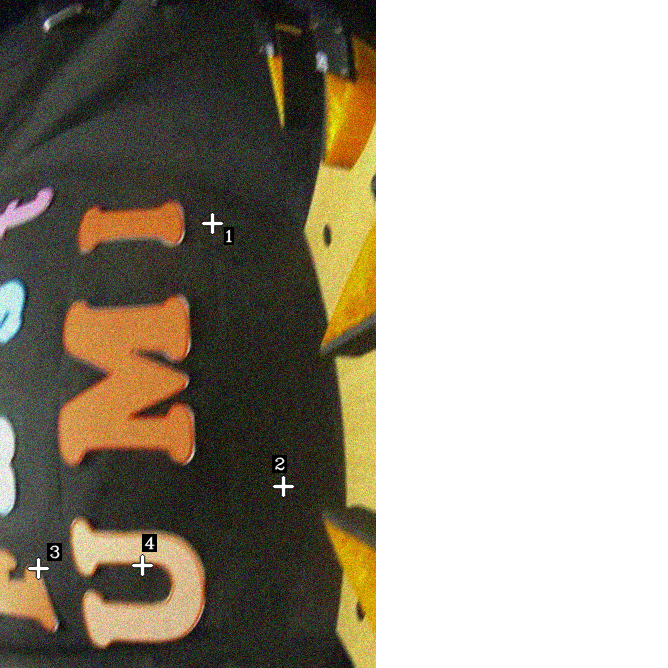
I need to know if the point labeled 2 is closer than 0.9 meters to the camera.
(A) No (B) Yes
(B)
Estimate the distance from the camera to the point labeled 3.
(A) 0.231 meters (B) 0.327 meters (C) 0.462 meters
(C)
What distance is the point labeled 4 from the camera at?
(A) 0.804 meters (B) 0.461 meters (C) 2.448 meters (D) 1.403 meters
(B)
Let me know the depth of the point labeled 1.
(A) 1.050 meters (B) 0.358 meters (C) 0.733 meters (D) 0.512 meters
(C)
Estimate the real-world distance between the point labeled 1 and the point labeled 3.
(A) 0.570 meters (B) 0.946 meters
(B)
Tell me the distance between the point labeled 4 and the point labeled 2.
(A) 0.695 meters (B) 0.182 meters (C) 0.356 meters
(C)
